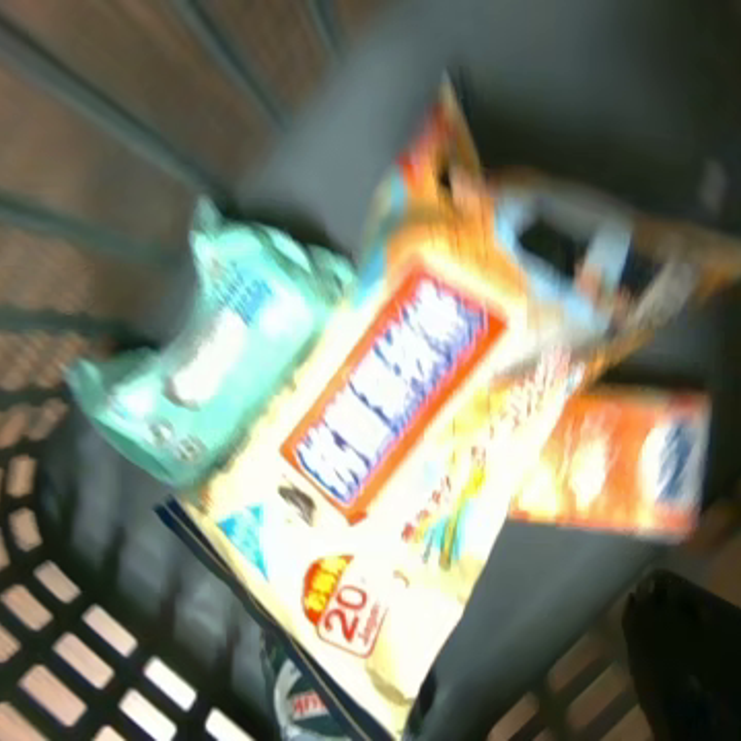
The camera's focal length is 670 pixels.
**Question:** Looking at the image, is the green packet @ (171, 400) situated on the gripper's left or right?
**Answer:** Left

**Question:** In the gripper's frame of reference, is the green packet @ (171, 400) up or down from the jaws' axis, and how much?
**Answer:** Down 5.7 cm

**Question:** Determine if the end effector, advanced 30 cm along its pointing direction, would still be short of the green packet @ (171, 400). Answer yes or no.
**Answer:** No

